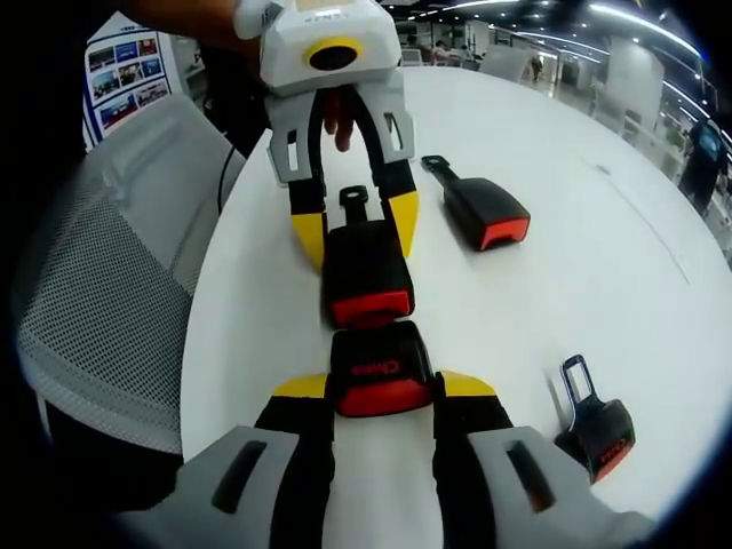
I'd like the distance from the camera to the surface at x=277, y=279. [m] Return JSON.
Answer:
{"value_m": 0.170}
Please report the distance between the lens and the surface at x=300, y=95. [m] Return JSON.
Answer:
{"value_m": 0.117}
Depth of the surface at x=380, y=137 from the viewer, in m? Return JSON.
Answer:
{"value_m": 0.138}
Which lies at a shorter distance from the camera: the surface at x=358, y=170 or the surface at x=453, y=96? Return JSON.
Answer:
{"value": "surface at x=358, y=170"}
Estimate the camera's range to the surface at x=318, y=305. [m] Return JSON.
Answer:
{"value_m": 0.153}
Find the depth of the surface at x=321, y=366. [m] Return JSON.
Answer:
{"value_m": 0.127}
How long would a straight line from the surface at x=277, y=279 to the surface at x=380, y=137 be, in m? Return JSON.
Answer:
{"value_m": 0.123}
